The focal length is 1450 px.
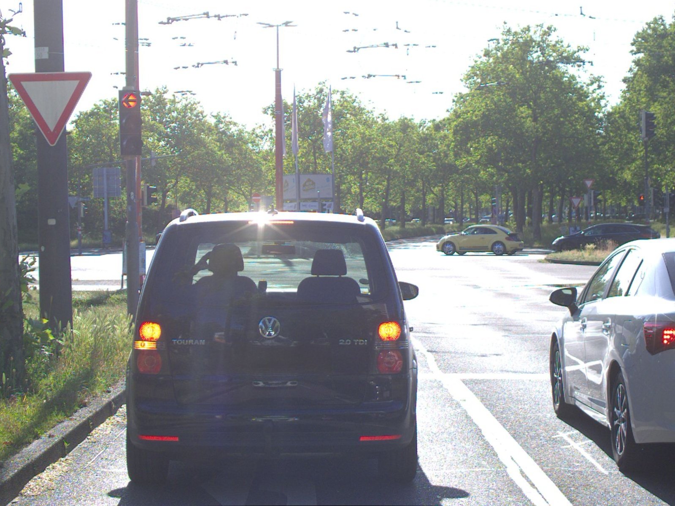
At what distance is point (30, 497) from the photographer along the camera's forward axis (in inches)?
320

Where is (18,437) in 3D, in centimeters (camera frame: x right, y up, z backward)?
(-212, -122, -957)

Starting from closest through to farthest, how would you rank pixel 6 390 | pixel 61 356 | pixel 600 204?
pixel 6 390
pixel 61 356
pixel 600 204

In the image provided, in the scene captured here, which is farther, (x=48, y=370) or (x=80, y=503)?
(x=48, y=370)

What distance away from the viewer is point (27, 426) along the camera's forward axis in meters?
9.96

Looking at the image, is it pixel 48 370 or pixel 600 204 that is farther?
pixel 600 204

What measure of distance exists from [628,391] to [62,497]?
145 inches

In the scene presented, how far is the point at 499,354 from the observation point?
18.0 metres

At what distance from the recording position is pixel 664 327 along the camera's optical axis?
8.49 m

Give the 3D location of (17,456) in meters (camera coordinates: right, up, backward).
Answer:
(-1.96, -1.24, -8.83)

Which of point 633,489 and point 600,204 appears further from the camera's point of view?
point 600,204

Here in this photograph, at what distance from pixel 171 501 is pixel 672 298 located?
10.6 feet

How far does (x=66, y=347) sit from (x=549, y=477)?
5559mm

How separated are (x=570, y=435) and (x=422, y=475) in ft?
8.95

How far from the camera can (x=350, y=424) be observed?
793 cm

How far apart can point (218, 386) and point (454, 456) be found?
247cm

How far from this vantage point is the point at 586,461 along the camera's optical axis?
964cm

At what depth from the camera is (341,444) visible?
7.98 m

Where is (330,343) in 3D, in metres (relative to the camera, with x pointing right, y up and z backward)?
(-0.04, -0.49, -7.94)

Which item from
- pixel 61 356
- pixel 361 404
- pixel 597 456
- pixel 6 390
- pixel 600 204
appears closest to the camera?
pixel 361 404

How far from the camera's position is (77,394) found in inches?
469

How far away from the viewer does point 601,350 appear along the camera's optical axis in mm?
10137

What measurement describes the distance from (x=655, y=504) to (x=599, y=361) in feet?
6.77
